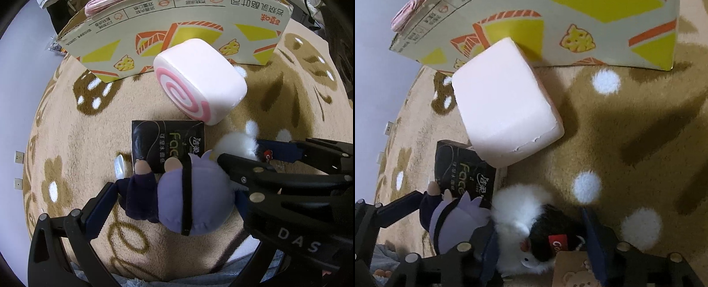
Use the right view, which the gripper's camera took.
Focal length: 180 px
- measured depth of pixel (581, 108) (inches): 4.5
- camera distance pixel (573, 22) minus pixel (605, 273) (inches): 1.2
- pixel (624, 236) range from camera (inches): 3.2
